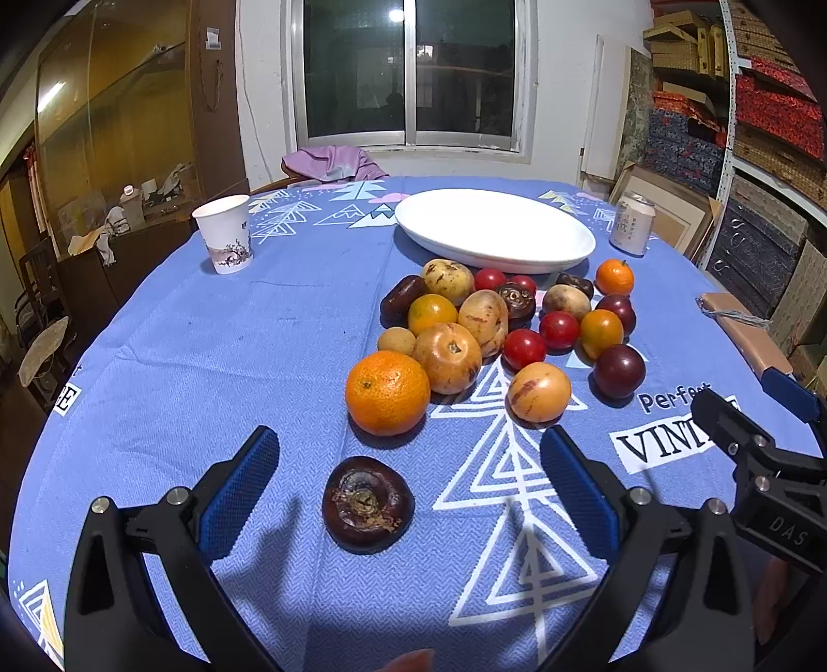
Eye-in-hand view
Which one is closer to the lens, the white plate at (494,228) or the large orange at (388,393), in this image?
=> the large orange
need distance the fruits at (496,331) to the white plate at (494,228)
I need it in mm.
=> 254 millimeters
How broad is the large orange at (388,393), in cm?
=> 4.5 centimeters
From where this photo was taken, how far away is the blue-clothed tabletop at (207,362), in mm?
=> 217 millimeters
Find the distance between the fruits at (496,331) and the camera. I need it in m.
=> 0.214 meters
